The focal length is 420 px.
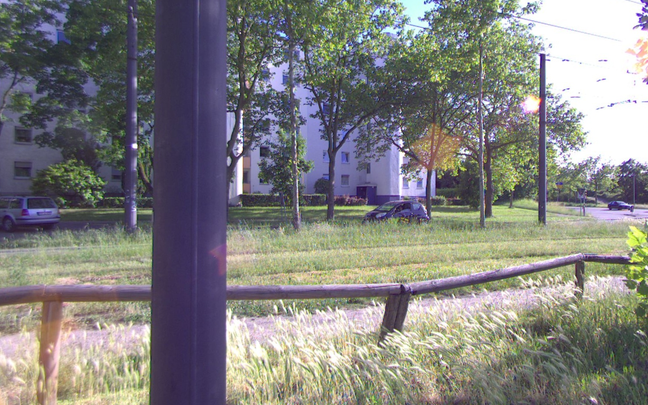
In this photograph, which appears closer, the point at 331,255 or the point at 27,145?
the point at 331,255

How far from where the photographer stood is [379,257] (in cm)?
911

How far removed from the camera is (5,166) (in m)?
36.3

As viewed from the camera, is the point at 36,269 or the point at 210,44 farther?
the point at 36,269

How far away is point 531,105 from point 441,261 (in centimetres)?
2426

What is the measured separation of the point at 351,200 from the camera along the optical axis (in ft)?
156

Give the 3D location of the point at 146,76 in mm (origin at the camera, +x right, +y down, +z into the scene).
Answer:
(-745, -510, 1844)

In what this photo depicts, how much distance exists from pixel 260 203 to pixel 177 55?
120 ft

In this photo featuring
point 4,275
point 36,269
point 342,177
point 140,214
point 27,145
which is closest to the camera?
point 140,214

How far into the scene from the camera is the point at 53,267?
8.00 meters

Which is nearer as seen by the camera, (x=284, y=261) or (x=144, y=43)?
(x=144, y=43)

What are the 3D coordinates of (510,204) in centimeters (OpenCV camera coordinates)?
(2433, 28, 5331)

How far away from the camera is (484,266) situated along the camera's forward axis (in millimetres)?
7330

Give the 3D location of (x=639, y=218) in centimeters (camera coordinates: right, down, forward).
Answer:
(326, 16, 414)

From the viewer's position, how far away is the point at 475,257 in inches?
357

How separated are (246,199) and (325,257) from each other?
109ft

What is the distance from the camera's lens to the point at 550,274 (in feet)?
23.7

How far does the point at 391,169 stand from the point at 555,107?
23782 millimetres

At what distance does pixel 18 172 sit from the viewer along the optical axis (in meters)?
36.9

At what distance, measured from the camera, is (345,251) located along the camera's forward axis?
954 centimetres

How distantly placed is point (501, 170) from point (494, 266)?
101 ft

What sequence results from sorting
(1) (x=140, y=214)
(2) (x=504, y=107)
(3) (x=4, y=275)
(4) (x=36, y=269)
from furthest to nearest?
(2) (x=504, y=107) > (4) (x=36, y=269) > (3) (x=4, y=275) > (1) (x=140, y=214)

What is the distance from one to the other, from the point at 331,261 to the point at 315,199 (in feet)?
120
